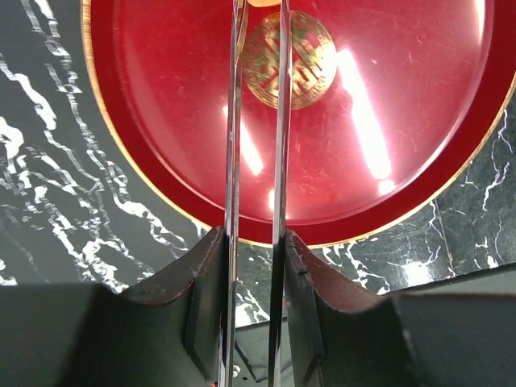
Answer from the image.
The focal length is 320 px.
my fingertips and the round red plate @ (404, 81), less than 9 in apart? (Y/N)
Y

